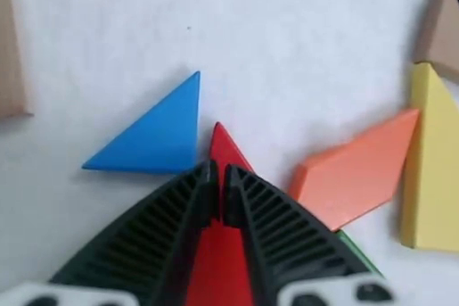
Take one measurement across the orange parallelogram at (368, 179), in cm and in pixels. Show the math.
Actual span ≈ 2.5 cm
Edges: (347, 142), (382, 204)
Span in pixels = √((382 - 347)² + (204 - 142)²) = 71 px
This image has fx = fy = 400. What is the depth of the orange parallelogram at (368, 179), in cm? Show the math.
Depth = focal length × actual span / span in pixels = 400 × 2.5 / 71 = 14.1 cm
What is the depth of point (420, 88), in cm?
14.9
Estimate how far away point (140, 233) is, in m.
0.096
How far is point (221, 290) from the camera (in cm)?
12.8
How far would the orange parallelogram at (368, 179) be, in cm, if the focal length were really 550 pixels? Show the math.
Depth = focal length × actual span / span in pixels = 550 × 2.5 / 71 = 19.4 cm
